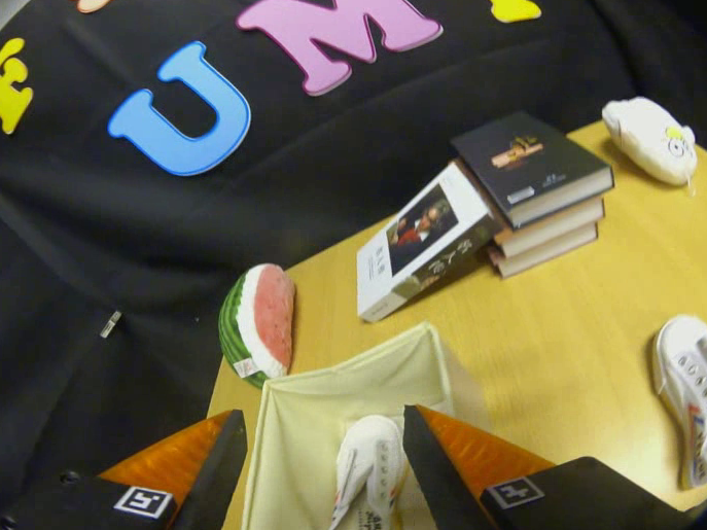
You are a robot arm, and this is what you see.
Prompt: How far from the camera would you say pixel <614, 242> is? (in cm) Digits only.
Response: 37.3

Prompt: Determine the distance from the toy watermelon slice @ <261, 321> to the yellow wooden table @ <581, 331>. (in cm) Digits only.
Response: 48.8

Prompt: The toy watermelon slice @ <261, 321> is less than 20 cm from camera, true? Write 1 for yes and 0 for no.
Response: 0

Prompt: How much farther off is pixel <233, 174> than the cream fabric storage box @ <294, 415>? (in cm) Digits only.
Response: 39.8

